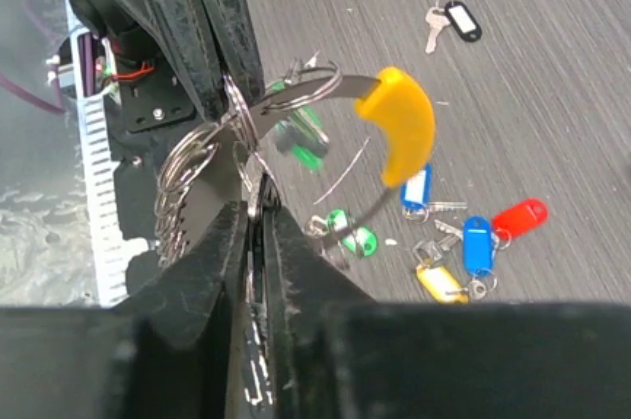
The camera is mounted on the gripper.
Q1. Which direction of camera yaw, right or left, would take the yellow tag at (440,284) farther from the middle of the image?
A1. left

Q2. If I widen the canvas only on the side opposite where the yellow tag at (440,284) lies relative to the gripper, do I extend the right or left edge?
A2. left

